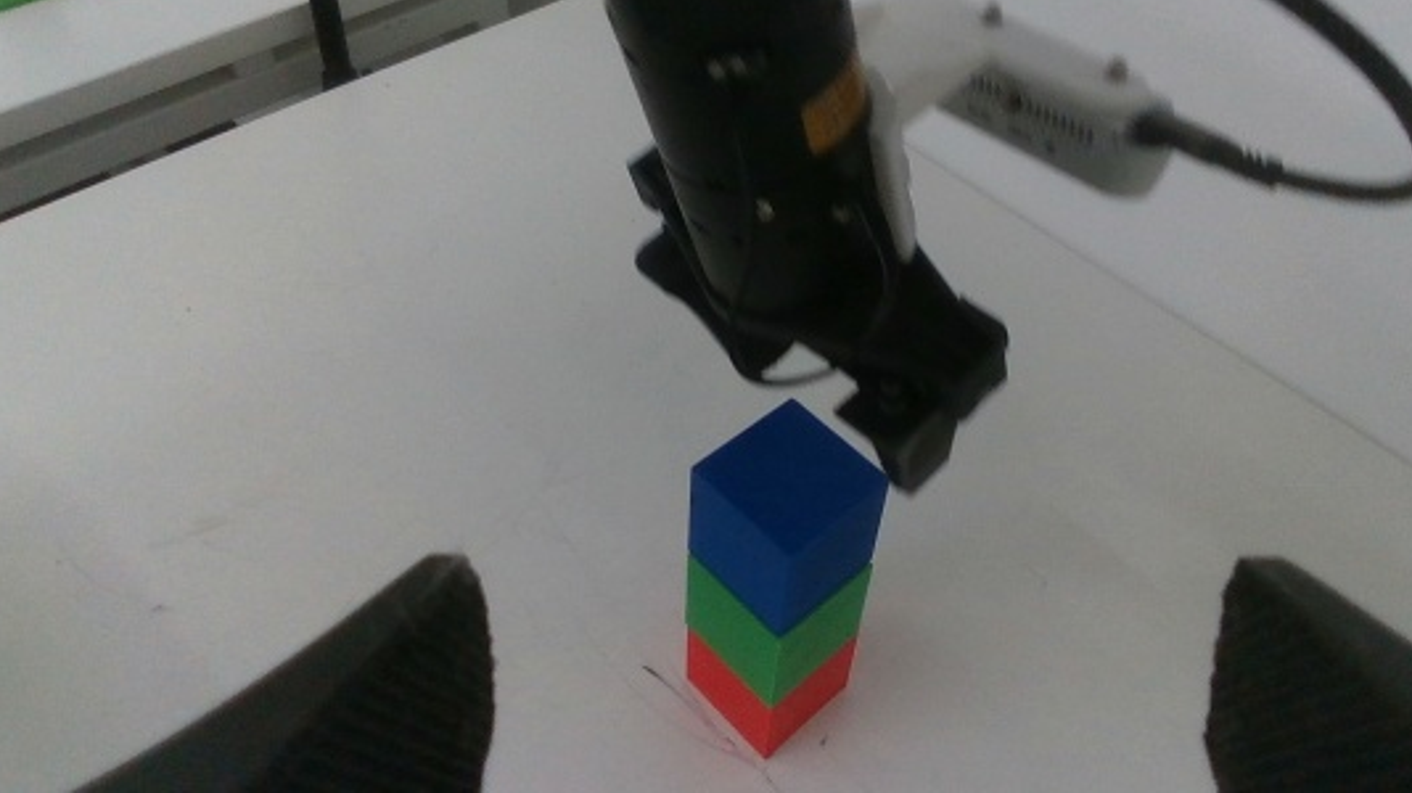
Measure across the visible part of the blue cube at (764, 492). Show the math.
Actual size ≈ 6.6 cm
Opposite edges: (719, 447), (850, 578)
Size in pixels = √((850 - 719)² + (578 - 447)²) = 185 px
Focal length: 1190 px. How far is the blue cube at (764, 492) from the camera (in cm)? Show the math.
Depth = focal length × actual size / size in pixels = 1190 × 6.6 / 185 = 42.5 cm
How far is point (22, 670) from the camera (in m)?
0.484
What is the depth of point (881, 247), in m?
0.304
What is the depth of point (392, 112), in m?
0.773
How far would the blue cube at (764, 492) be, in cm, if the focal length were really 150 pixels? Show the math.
Depth = focal length × actual size / size in pixels = 150 × 6.6 / 185 = 5.4 cm
